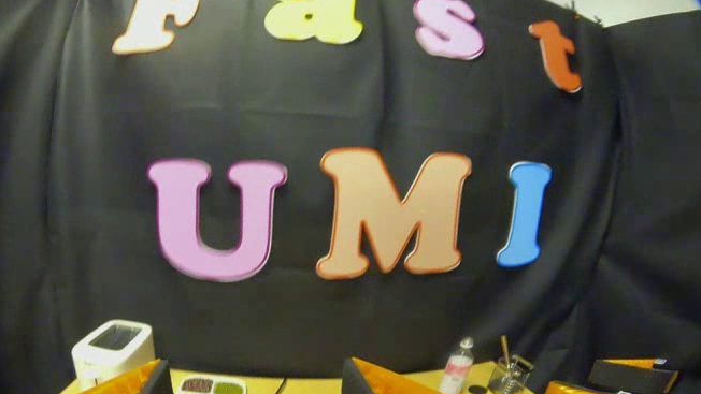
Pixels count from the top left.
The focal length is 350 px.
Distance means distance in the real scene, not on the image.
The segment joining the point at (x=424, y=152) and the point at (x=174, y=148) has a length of fifty-five centimetres.
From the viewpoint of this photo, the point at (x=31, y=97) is fifty-three centimetres away.
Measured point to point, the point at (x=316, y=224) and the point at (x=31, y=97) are seventy-nine centimetres apart.
